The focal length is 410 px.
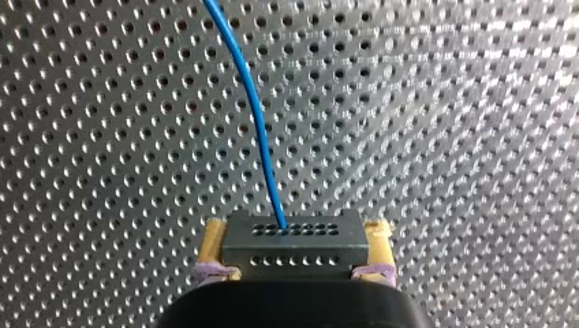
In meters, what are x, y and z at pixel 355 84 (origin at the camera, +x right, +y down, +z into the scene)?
(0.051, -0.072, 0.322)

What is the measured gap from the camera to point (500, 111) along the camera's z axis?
0.33 metres

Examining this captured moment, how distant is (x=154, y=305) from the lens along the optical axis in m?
0.39

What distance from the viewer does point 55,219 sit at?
1.189 feet

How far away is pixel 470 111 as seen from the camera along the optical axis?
331mm

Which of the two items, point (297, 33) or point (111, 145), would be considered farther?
point (111, 145)

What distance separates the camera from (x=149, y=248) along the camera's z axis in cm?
37.2

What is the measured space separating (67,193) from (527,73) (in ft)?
1.27

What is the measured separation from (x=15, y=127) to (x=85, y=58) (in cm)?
8.1

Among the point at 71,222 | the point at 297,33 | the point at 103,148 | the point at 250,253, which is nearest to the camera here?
the point at 250,253

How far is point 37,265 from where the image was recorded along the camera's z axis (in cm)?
38.0

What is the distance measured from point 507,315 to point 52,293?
1.420 ft

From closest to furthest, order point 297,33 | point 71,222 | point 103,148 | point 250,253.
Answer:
point 250,253
point 297,33
point 103,148
point 71,222

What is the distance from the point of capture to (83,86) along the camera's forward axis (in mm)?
320

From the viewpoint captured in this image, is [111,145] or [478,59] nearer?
[478,59]

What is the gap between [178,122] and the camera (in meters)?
0.33

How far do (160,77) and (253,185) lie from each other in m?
0.11

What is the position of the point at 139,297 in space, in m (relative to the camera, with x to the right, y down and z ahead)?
(-0.143, 0.115, 0.389)

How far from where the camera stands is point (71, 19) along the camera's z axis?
11.87 inches

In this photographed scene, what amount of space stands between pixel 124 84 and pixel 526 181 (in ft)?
1.11

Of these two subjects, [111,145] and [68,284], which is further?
[68,284]

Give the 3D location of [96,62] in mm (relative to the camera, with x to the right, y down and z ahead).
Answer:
(-147, -86, 312)

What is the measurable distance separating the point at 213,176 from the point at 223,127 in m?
0.04
